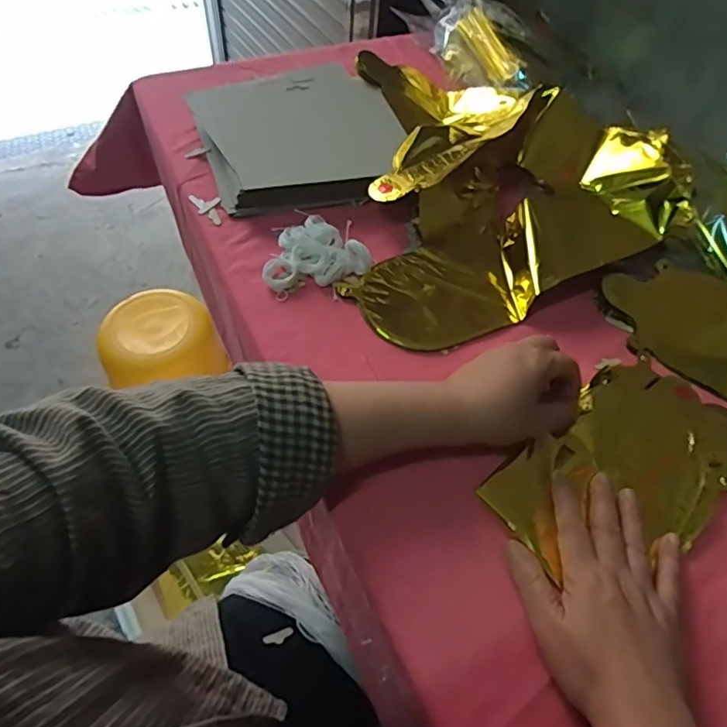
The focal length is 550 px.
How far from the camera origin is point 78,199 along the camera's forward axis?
1535 millimetres

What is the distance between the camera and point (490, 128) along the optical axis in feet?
1.84

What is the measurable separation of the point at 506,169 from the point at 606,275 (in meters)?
0.15

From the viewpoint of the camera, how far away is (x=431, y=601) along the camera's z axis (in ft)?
1.14

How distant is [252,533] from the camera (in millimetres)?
343

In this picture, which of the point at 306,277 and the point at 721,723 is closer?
the point at 721,723

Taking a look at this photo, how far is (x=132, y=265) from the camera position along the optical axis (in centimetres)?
144.4

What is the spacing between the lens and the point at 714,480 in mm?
420

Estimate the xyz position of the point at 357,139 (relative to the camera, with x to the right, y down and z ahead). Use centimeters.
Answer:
(-0.7, -24.9, 59.3)

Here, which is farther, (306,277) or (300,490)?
(306,277)

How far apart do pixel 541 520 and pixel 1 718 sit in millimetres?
321

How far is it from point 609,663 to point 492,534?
0.309 feet

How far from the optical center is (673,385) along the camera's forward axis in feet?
1.54

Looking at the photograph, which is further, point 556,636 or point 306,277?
point 306,277

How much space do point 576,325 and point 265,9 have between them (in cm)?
151.5

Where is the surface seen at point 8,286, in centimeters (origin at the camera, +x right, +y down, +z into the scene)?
(-89.3, -19.5, 136.5)

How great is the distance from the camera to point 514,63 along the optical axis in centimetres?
61.2

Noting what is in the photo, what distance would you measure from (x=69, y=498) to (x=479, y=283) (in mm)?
394

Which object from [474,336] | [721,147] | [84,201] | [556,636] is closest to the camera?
[556,636]

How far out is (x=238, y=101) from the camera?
0.57 metres

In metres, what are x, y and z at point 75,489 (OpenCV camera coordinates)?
(-0.131, 0.057, 0.252)

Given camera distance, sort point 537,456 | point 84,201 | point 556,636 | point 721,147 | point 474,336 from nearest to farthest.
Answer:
point 556,636 < point 537,456 < point 474,336 < point 721,147 < point 84,201

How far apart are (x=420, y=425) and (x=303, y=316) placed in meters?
0.15
